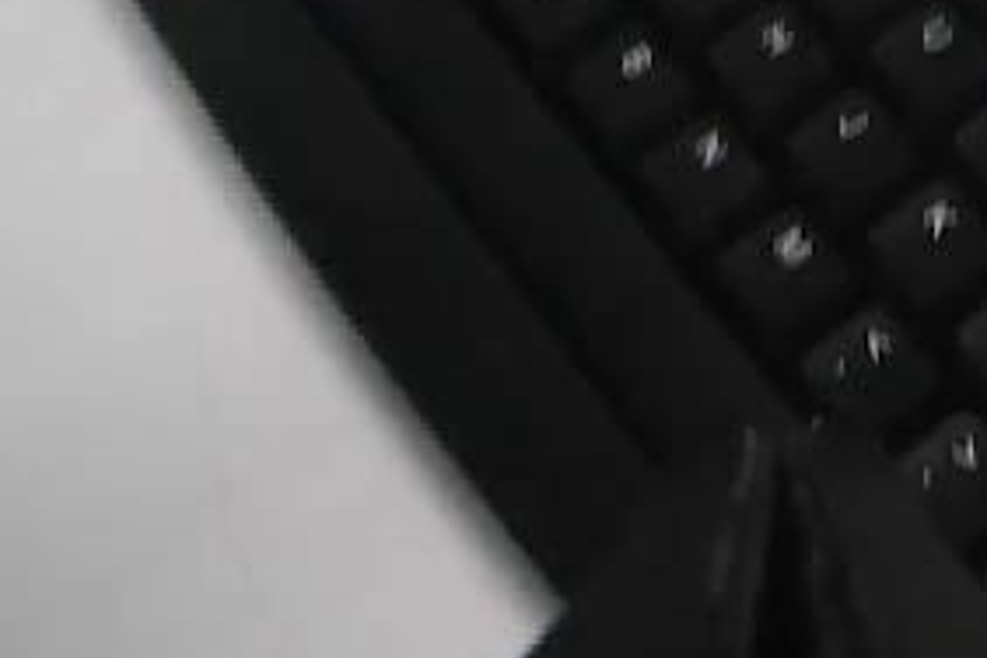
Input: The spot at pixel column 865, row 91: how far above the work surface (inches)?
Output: around 0.7 inches
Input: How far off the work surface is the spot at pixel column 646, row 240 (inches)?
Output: around 0.7 inches
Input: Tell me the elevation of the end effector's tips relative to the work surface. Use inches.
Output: around 4.7 inches
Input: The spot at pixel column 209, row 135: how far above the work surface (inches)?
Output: around 0.0 inches
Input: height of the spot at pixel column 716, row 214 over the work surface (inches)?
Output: around 0.7 inches
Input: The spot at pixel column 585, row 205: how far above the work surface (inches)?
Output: around 0.7 inches
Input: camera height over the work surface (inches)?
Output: around 9.6 inches
